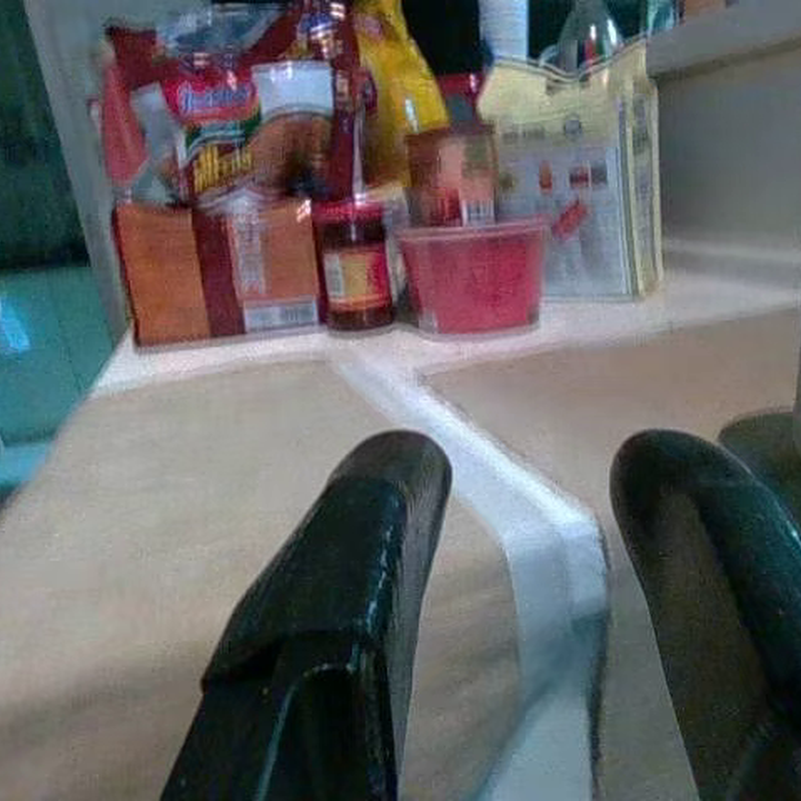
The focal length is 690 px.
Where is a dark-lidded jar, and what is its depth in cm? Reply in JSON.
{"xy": [351, 232], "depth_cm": 57.3}
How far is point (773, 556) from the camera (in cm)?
6.5
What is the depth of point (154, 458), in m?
0.333
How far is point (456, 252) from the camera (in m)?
0.521
